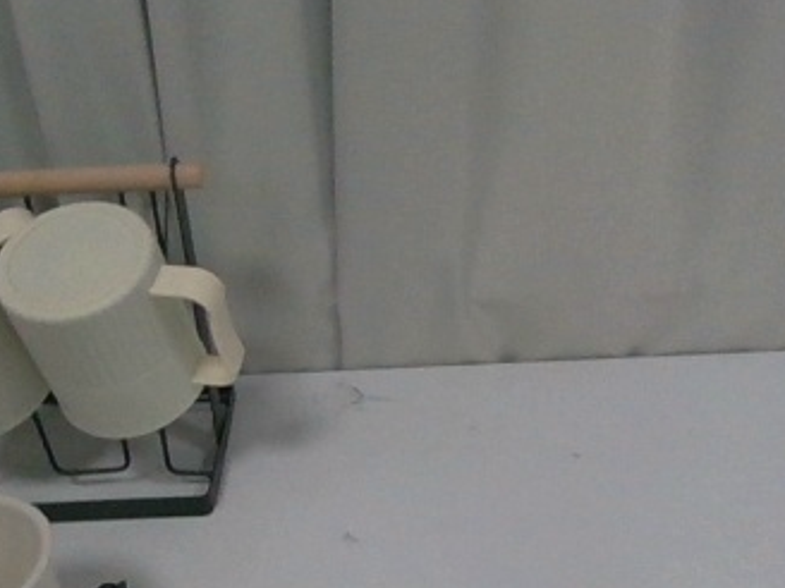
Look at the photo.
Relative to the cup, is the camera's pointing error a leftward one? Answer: no
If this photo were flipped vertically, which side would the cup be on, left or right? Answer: left
